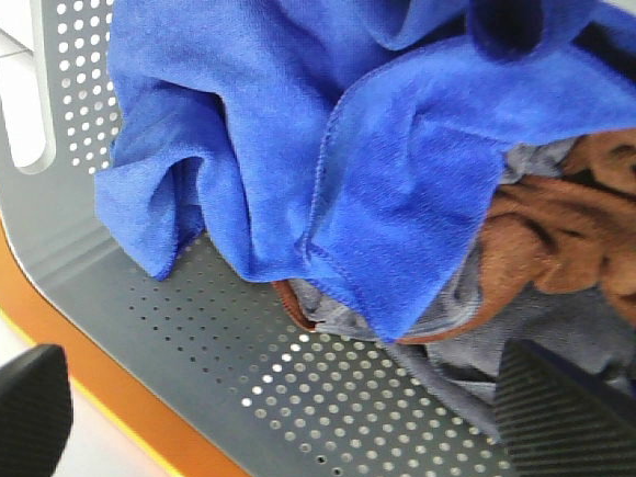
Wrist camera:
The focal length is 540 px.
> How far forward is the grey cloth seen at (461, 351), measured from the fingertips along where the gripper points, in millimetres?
153 millimetres in the pointing direction.
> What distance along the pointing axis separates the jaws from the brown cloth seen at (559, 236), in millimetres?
The brown cloth seen at (559, 236) is 135 millimetres ahead.
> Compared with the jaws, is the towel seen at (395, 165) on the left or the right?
Going by the photo, right.
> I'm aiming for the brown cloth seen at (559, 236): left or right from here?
Should be right.
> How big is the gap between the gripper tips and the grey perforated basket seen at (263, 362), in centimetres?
21.6 centimetres in a straight line.
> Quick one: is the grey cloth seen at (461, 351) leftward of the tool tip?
No
